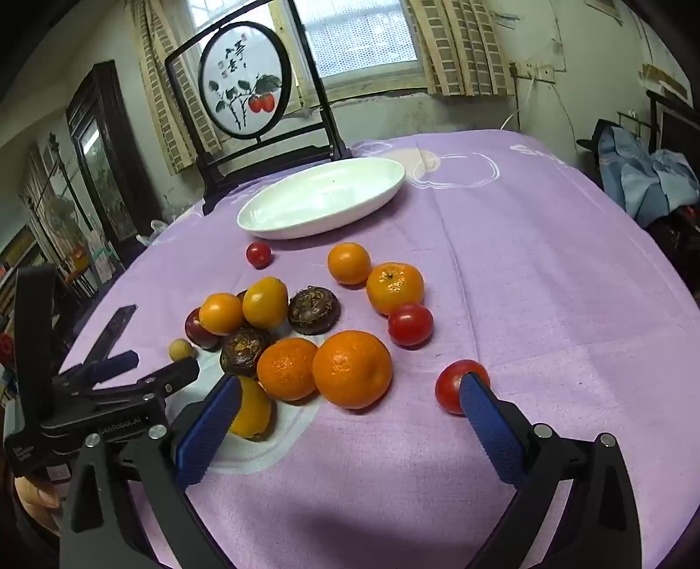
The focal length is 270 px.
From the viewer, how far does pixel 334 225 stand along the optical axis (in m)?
0.293

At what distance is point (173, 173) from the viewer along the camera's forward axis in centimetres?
102.2

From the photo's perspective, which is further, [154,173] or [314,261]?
[154,173]

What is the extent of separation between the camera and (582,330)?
0.416 feet

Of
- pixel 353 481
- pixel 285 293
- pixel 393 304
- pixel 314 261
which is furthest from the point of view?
pixel 314 261

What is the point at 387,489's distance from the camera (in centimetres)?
11.1

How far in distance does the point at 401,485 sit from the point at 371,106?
1.198m

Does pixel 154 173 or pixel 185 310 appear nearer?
pixel 185 310

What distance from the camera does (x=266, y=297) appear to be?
19.6cm

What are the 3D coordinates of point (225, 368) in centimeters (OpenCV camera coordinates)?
(-9.6, 5.3, 18.5)

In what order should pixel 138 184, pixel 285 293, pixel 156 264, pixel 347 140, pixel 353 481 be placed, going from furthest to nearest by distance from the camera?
pixel 138 184 > pixel 347 140 > pixel 156 264 > pixel 285 293 > pixel 353 481

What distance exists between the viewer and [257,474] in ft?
0.439

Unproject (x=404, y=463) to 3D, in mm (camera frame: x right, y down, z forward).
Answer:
(27, 86, 119)

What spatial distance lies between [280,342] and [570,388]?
183 mm

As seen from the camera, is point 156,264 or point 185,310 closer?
point 185,310

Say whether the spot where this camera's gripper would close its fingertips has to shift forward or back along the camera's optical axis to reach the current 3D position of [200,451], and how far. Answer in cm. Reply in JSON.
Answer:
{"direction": "back", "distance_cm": 6.3}

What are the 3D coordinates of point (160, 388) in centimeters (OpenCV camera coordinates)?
(-11.4, 5.3, 12.5)

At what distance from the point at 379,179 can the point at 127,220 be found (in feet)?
5.545

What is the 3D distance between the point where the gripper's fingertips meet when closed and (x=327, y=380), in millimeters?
17

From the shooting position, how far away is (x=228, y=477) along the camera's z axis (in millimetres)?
135

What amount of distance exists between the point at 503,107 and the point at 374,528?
1281 millimetres

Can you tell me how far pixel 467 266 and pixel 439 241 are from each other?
0.047m

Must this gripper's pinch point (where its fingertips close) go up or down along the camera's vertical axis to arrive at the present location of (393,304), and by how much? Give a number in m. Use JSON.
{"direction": "up", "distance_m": 0.032}

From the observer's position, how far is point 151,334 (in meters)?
0.292

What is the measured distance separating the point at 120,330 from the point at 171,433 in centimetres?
44.3

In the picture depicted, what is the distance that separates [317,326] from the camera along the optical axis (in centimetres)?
20.2

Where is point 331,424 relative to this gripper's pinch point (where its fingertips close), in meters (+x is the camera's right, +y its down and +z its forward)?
(-0.013, 0.039, 0.020)
